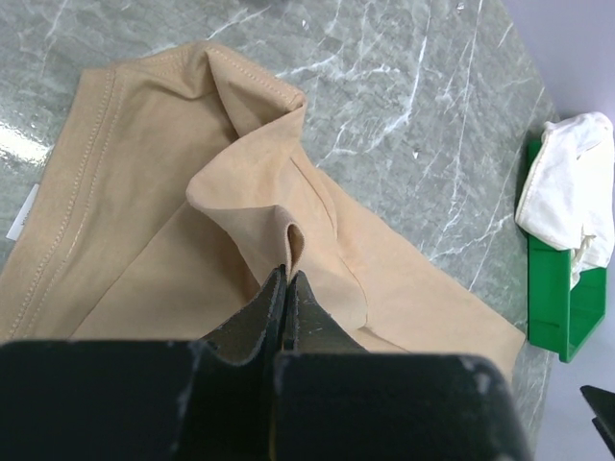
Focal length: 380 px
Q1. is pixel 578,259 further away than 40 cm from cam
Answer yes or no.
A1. yes

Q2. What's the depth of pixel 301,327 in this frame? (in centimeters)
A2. 8.8 cm

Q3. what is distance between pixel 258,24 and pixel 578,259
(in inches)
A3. 25.9 in

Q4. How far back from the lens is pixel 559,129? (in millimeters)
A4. 545 mm

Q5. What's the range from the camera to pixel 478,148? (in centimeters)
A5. 49.1 cm

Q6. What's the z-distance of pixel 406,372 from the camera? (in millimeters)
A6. 32 mm

